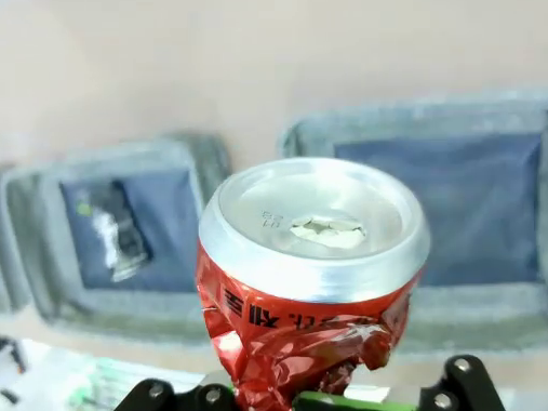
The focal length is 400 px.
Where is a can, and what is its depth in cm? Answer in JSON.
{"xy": [313, 247], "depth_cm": 10.6}
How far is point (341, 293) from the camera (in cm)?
9.6
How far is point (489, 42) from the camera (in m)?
0.303
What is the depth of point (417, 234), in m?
0.104
